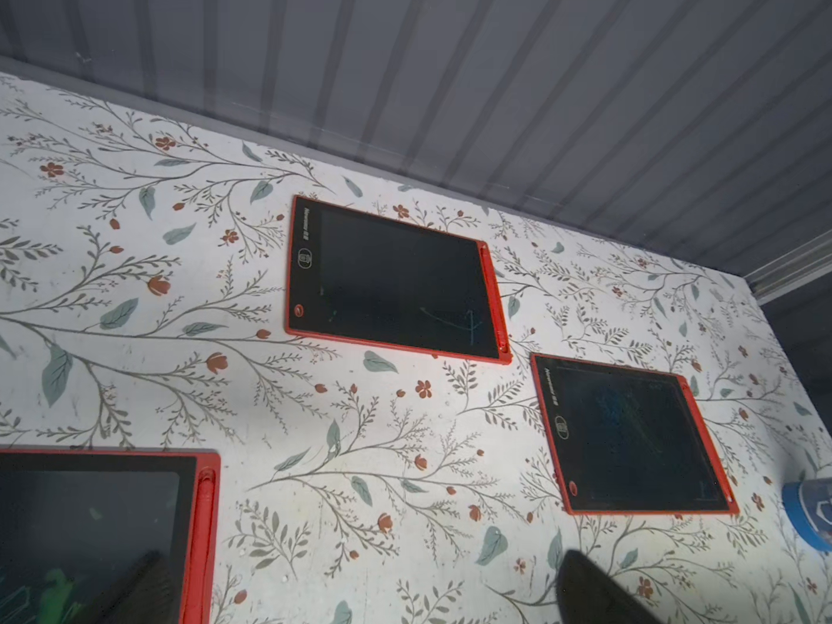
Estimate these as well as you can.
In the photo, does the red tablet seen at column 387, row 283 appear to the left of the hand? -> No.
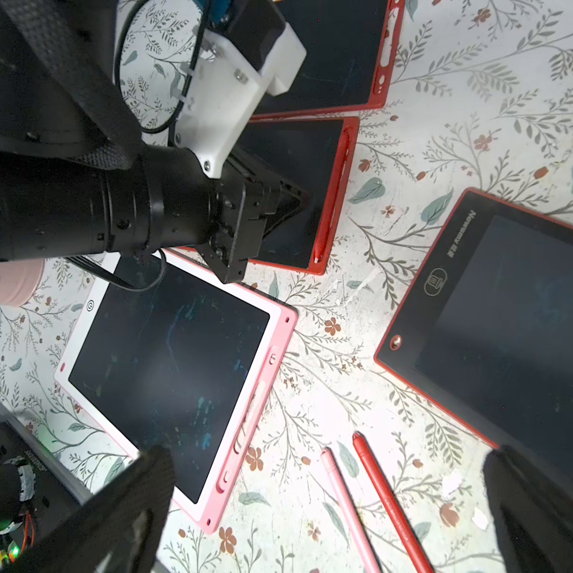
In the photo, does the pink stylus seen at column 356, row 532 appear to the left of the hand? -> No.
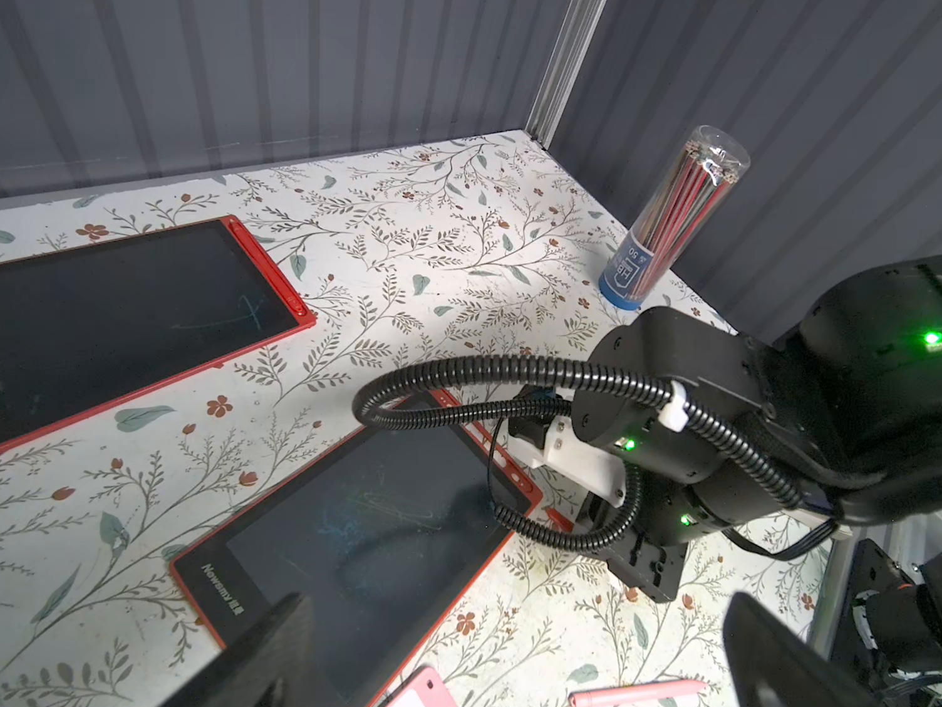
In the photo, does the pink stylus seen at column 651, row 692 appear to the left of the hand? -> No.
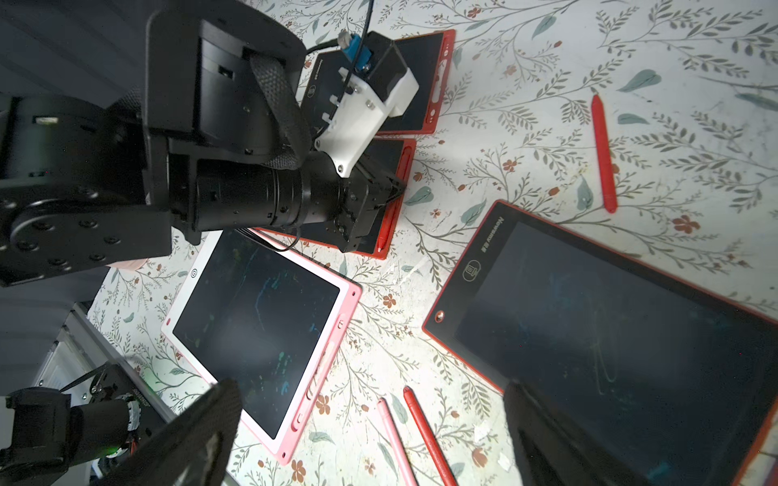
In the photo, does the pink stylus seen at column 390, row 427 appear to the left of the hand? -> No.
